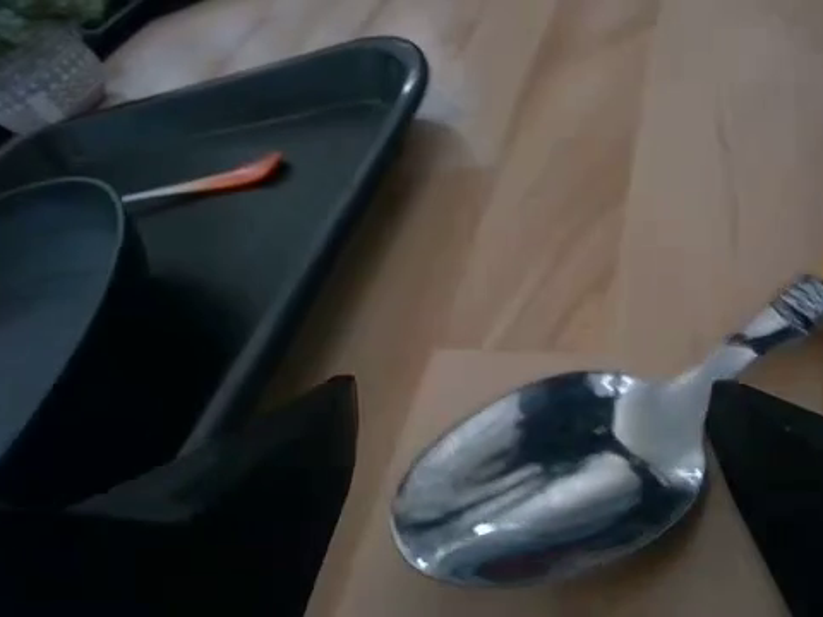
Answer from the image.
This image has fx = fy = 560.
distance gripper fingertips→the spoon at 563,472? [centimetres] ~1.5 cm
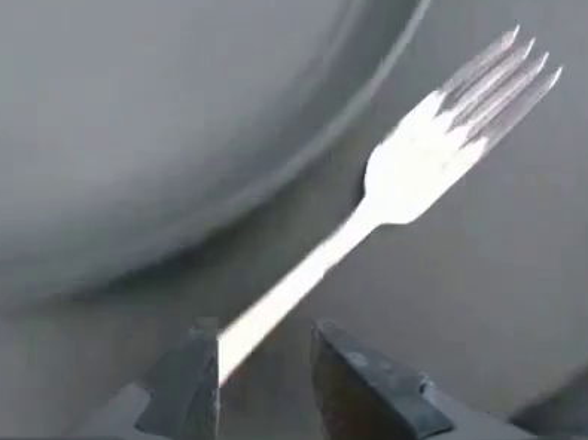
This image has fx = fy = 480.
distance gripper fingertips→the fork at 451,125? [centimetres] ~9.2 cm
